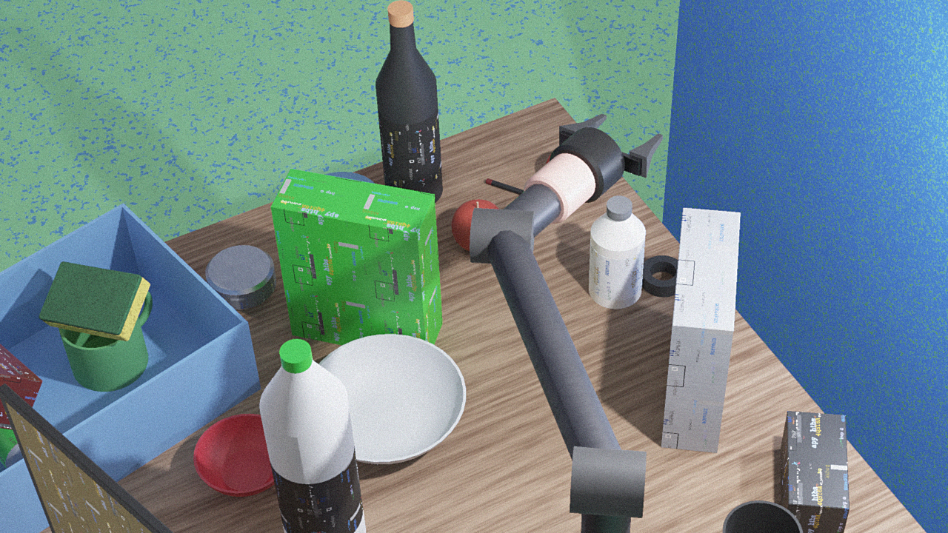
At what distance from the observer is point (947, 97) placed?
1804 millimetres

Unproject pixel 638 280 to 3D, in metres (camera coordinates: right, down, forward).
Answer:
(0.200, 0.017, 1.988)

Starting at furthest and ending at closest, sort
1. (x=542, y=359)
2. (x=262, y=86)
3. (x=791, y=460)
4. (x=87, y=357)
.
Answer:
(x=262, y=86) > (x=87, y=357) > (x=791, y=460) > (x=542, y=359)

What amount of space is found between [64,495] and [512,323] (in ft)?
2.494

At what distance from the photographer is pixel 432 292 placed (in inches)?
75.31

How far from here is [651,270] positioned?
2.033 m

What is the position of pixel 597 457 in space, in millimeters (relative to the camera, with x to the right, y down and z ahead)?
(97, 151, 1287)

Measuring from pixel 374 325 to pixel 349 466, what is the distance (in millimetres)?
294

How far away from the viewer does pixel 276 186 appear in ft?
10.268

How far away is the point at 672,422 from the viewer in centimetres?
182.4

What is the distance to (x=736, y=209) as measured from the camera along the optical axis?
2359 millimetres

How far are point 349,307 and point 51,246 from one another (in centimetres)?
36.3

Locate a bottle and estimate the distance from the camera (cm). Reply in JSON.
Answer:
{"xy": [616, 255], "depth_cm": 193.7}

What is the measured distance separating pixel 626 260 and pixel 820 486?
0.371m

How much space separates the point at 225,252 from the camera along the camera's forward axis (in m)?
2.042

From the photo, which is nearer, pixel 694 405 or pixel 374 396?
pixel 694 405

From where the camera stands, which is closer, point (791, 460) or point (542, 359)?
point (542, 359)

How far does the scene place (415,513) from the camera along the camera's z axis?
180.9cm
